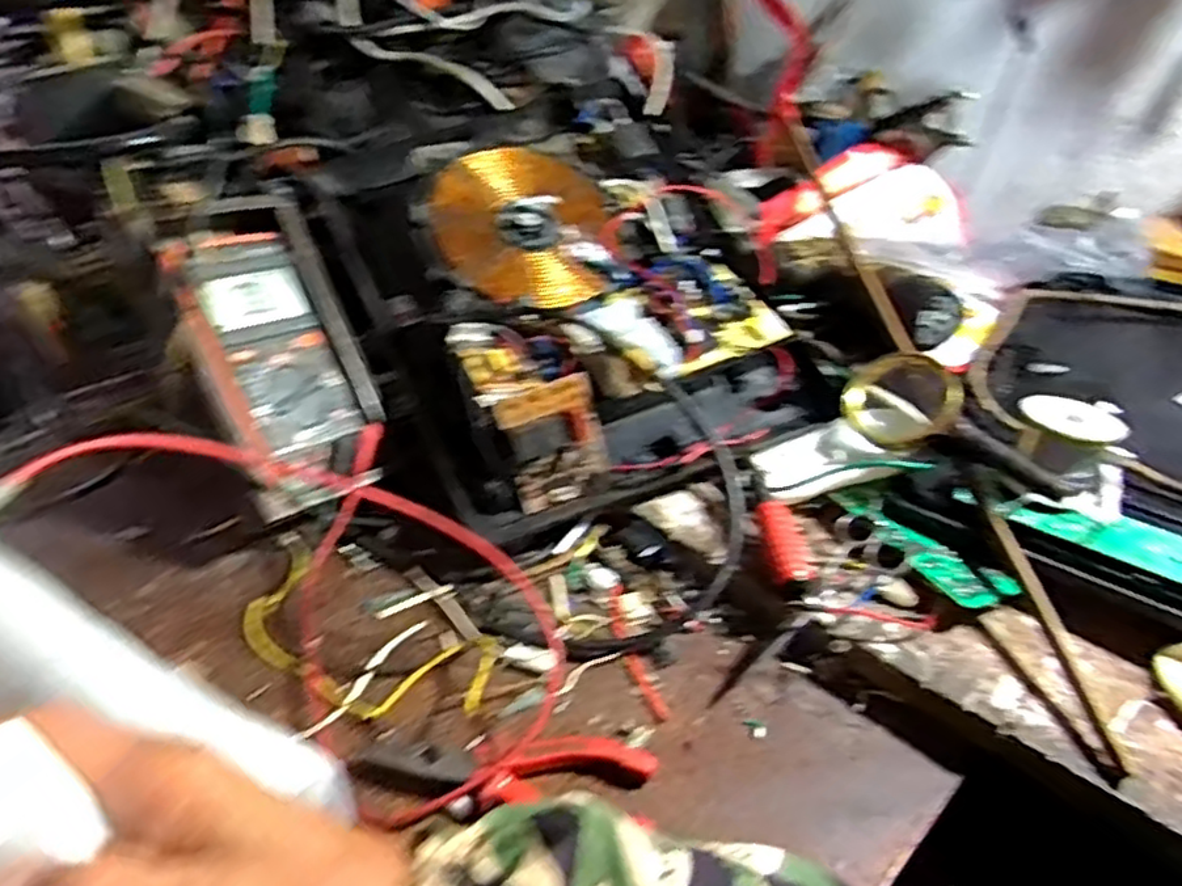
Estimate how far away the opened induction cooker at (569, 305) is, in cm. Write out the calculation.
Edge pixels: (379, 128), (559, 530)
True size ≈ 31.7 cm
Size in pixels = sqrt((559 - 379)^2 + (530 - 128)^2) = 440 px
Focal length ≈ 820 px
Depth = focal length * true size / size in pixels = 820 * 31.7 / 440 = 59.1 cm
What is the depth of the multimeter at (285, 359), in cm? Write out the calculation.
Edge pixels: (208, 230), (325, 501)
True size ≈ 18.6 cm
Size in pixels = sqrt((325 - 208)^2 + (501 - 230)^2) = 295 px
Depth = focal length * true size / size in pixels = 820 * 18.6 / 295 = 51.7 cm
